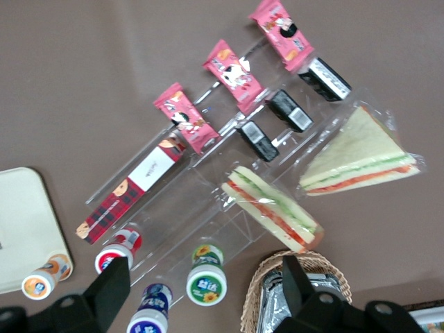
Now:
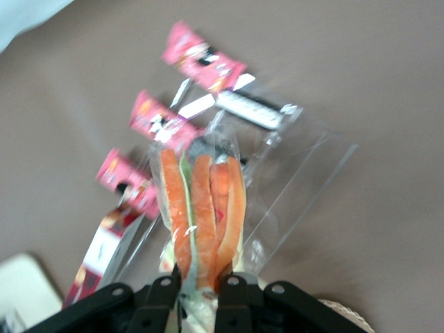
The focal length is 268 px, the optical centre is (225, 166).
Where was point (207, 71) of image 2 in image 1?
[285, 42]
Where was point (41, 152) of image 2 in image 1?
[83, 66]
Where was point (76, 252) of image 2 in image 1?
[89, 176]
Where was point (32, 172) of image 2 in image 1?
[65, 84]
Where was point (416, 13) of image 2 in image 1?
[427, 53]
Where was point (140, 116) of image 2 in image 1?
[216, 61]
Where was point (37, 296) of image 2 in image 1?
[28, 213]
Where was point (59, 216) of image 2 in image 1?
[81, 135]
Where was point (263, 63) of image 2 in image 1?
[317, 52]
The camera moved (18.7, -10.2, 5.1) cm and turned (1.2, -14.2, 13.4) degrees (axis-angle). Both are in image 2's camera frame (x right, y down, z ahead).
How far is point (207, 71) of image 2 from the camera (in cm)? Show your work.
In image 1: (285, 42)
Lens distortion: small
Corrected for the turn = (285, 42) rotated by (-1.2, 14.2, -13.4) degrees = (325, 20)
Shift in x = 325 - 207 = 118 px
Pixels from centre = 325 - 225 = 100 px
Depth = (focal length * move right - pixels from centre * move ahead) / shift = (268 * 18.7 - 100 * 5.1) / 118 = (5011.6 - 510) / 118 = 4501.6 / 118 = 38.1 cm
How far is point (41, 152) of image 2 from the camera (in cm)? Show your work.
In image 1: (83, 66)
Lens distortion: small
Corrected for the turn = (83, 66) rotated by (-1.2, 14.2, -13.4) degrees = (144, 106)
Shift in x = 144 - 41 = 103 px
Pixels from centre = 144 - 225 = -81 px
Depth = (focal length * move right - pixels from centre * move ahead) / shift = (268 * 18.7 - (-81) * 5.1) / 103 = (5011.6 - (-413.1)) / 103 = 5424.7 / 103 = 52.7 cm
